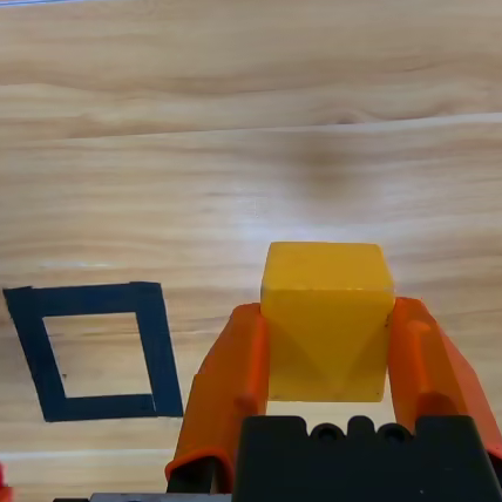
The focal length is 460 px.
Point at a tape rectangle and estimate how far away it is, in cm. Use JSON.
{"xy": [156, 351], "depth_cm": 30.4}
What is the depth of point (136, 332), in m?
0.298
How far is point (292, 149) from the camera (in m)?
0.254
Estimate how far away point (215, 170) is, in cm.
25.8
